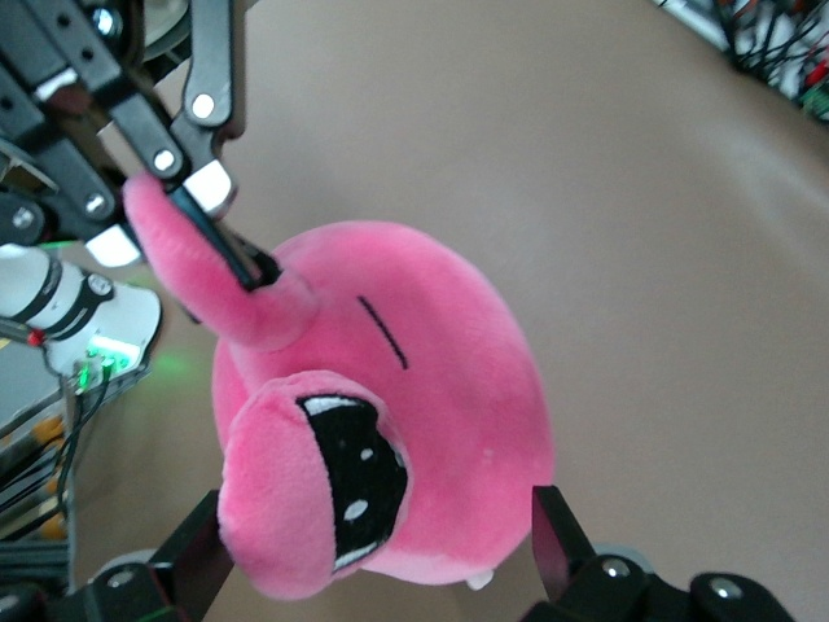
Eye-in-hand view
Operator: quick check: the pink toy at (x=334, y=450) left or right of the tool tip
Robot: Easy: left.
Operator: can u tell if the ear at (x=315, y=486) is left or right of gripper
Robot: Left, that's it.
